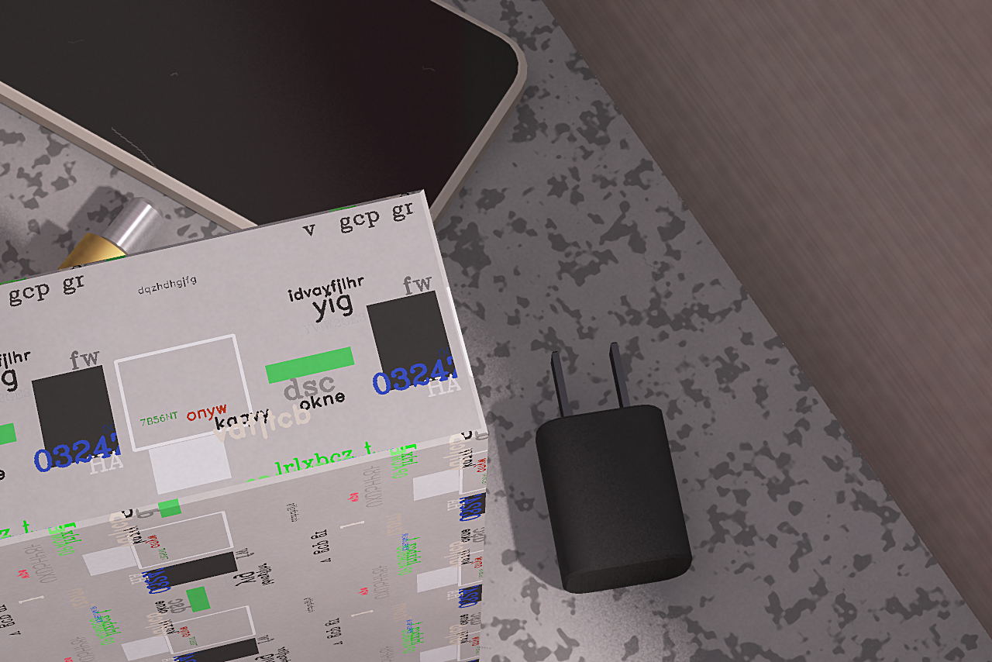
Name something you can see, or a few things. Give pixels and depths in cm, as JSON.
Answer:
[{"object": "plug", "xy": [611, 492], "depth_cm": 54.4}]

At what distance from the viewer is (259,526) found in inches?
15.79

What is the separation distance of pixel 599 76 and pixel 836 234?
0.102m

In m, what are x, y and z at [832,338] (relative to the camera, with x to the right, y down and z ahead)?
(0.069, 0.002, 0.545)

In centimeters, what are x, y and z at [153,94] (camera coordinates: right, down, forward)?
(-7.6, -5.2, 58.7)

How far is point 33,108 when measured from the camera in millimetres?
586

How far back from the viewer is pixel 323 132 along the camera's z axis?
58.4cm

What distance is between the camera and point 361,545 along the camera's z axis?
0.422m

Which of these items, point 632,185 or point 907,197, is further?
point 632,185

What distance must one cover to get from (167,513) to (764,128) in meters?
0.179

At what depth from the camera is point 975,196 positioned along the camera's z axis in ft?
1.458

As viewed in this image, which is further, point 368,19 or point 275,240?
point 368,19

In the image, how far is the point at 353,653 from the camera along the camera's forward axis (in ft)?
1.577

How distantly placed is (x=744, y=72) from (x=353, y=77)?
0.363 feet

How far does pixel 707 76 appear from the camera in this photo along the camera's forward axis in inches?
20.96

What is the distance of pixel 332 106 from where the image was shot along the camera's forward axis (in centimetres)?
58.6

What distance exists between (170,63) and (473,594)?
17.7cm

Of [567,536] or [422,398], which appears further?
[567,536]
